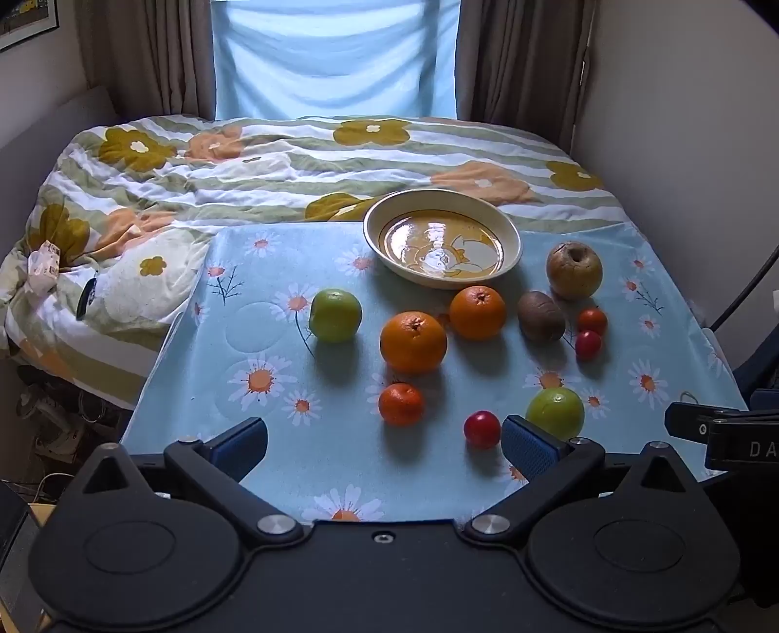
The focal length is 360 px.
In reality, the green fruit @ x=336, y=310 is 4.9 centimeters wide.
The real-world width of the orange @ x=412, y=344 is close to 6.0 centimeters.
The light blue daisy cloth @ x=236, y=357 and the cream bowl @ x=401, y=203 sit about 30.5 centimeters from each other.
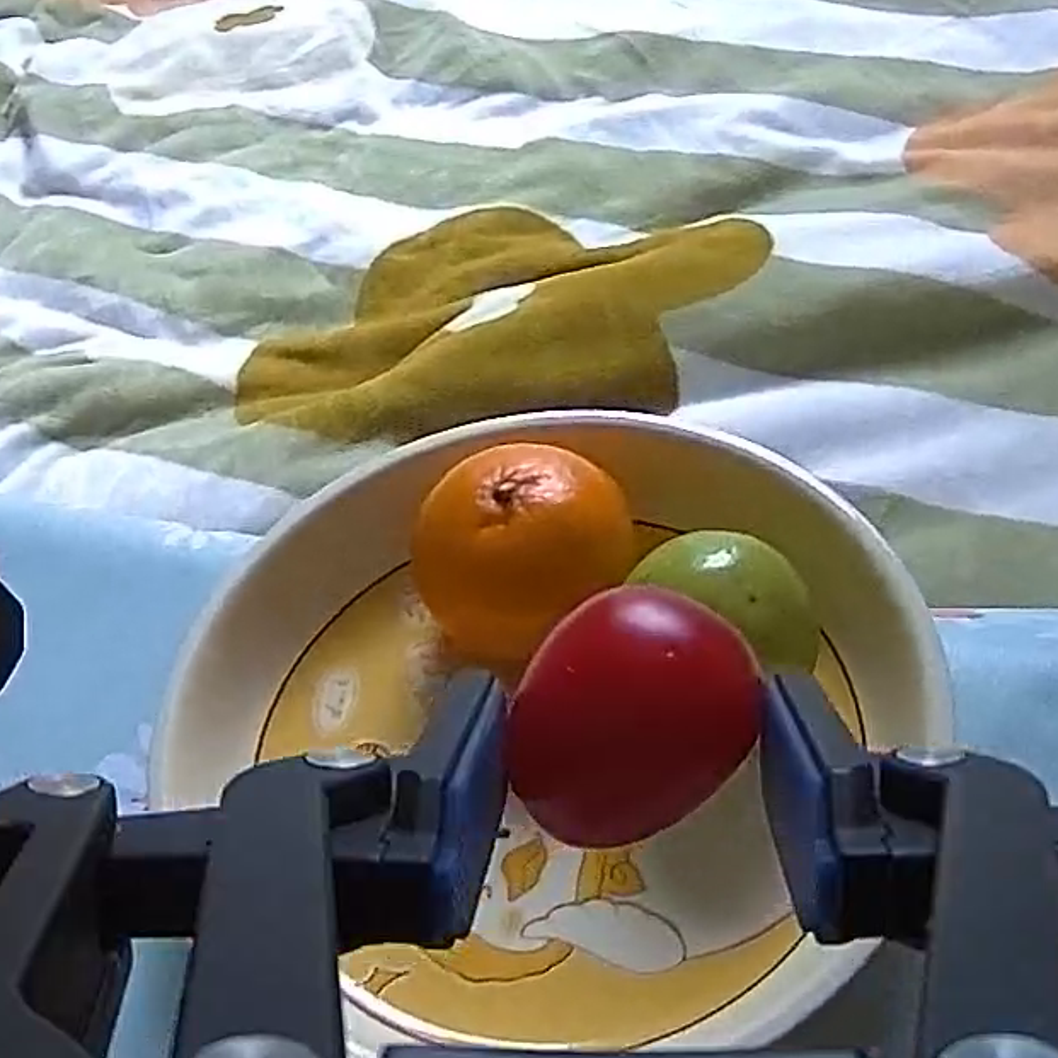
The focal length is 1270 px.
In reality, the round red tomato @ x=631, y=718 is 3.1 centimeters wide.
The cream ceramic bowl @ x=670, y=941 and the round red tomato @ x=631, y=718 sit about 17.6 centimeters from each other.
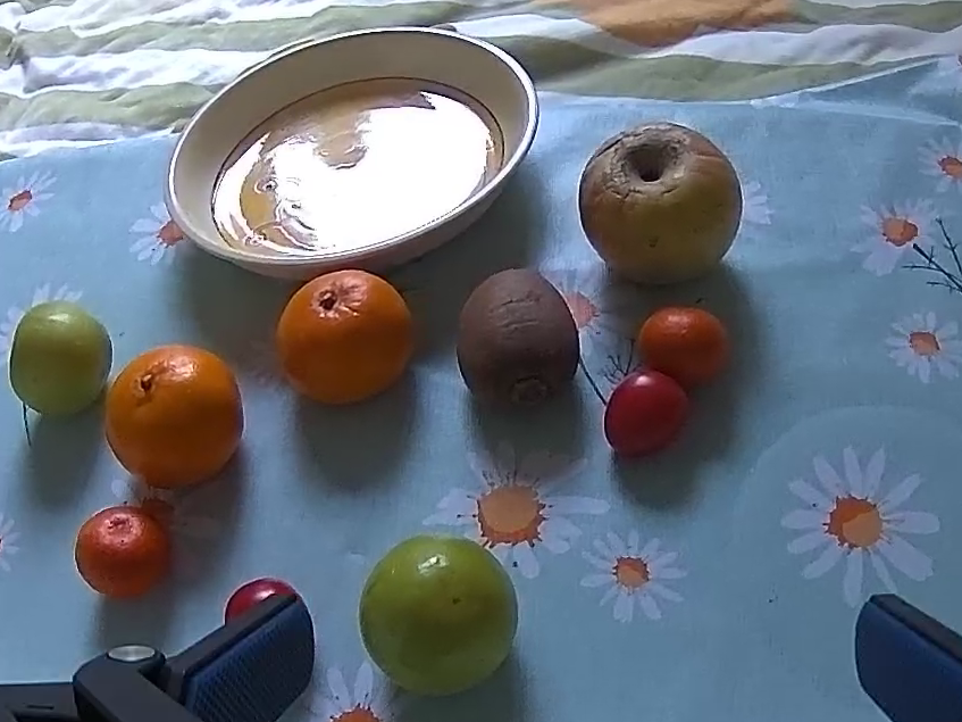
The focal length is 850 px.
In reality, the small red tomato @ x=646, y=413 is 3.0 centimeters wide.
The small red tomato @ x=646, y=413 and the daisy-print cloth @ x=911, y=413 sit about 11.9 centimeters from each other.
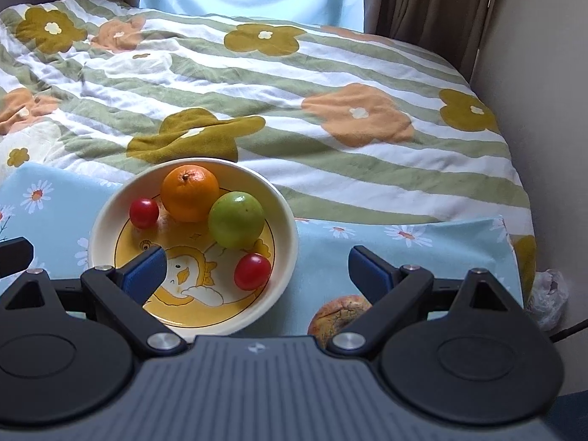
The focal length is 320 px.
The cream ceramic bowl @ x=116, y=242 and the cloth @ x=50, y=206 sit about 12.8 centimeters from each other.
